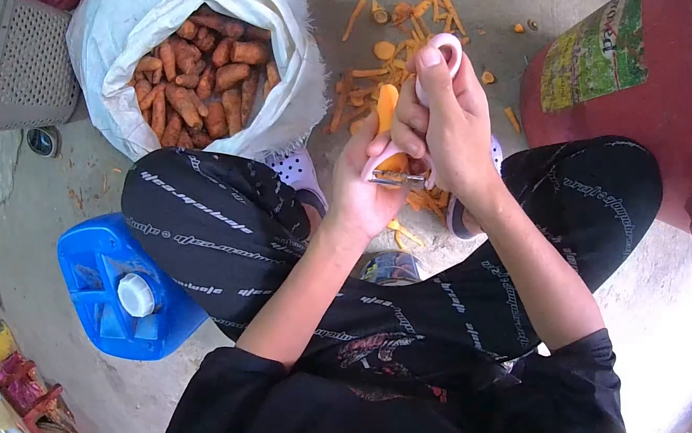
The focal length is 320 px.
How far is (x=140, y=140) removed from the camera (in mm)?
557

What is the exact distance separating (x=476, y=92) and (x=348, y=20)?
1.815 feet

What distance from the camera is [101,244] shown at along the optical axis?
0.424m

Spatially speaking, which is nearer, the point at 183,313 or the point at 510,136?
the point at 183,313

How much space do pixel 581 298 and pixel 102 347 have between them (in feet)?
2.569

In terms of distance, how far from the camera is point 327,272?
315 millimetres

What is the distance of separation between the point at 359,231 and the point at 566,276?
202 millimetres

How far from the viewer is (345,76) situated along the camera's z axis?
66.0 centimetres

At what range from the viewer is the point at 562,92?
0.412 meters

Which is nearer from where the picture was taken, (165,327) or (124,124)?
(165,327)

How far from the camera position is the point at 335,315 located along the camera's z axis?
37.8 centimetres

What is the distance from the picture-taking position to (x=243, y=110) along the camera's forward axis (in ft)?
2.219

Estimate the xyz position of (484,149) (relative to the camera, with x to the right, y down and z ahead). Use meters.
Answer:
(0.104, -0.050, 0.223)

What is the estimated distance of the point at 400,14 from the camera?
602mm

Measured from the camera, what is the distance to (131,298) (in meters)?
0.420

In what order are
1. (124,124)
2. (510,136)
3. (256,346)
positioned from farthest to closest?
(510,136)
(124,124)
(256,346)

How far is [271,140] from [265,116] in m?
0.087

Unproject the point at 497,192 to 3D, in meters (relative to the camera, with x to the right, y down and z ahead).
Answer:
(0.120, -0.019, 0.235)

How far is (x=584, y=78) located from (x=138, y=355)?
870mm

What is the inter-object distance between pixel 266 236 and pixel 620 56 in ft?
1.613

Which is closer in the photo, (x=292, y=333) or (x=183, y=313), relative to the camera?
(x=292, y=333)

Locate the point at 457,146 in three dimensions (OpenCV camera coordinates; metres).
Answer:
(0.079, -0.049, 0.213)

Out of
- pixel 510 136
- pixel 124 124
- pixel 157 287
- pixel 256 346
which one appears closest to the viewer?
pixel 256 346
